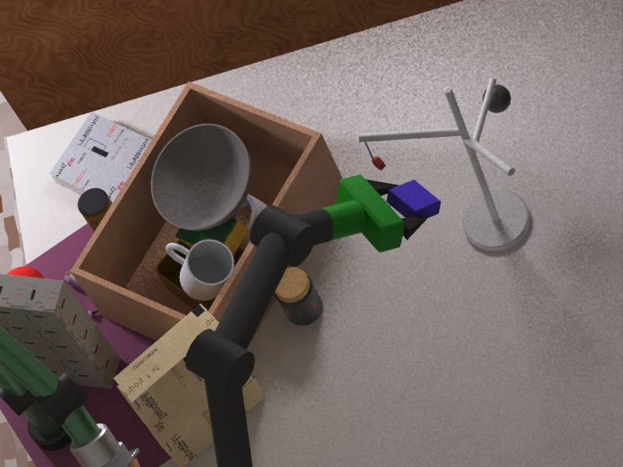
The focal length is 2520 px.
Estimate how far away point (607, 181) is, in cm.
408.4
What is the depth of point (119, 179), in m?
4.27
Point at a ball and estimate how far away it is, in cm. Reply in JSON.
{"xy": [499, 100], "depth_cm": 394.8}
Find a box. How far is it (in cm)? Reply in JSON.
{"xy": [56, 329], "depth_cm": 393.1}
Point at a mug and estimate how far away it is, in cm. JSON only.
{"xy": [203, 268], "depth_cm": 405.0}
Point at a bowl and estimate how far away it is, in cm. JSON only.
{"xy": [201, 177], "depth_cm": 411.4}
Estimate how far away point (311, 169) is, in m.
4.07
